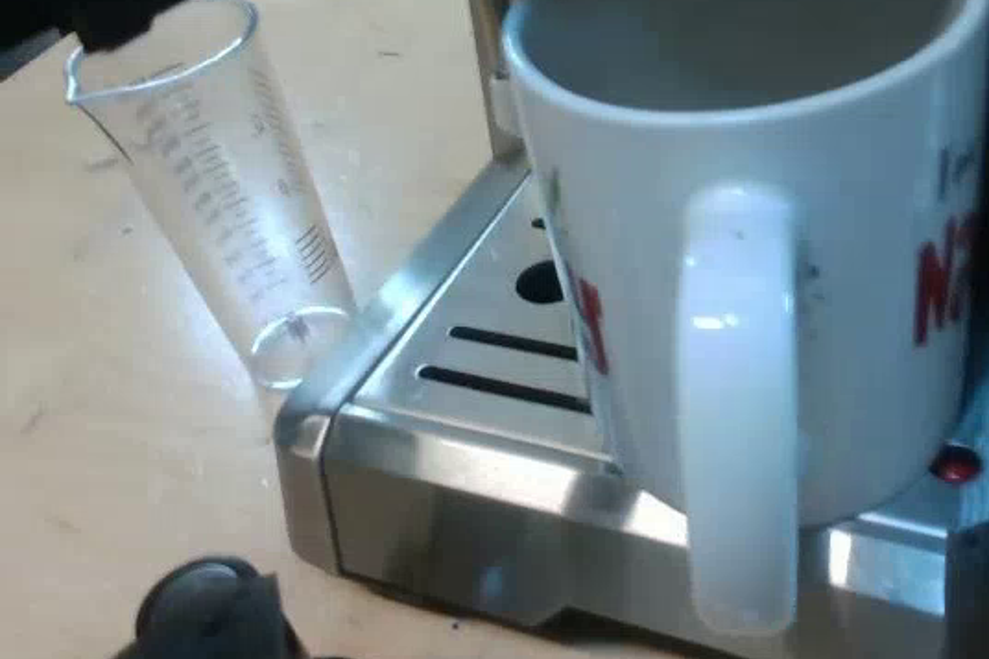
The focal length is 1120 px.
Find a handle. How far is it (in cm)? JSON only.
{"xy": [735, 305], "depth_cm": 15.4}
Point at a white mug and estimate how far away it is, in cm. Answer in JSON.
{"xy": [748, 89], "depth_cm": 23.1}
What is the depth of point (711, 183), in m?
0.171
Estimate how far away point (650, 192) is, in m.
0.176
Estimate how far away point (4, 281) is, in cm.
44.4
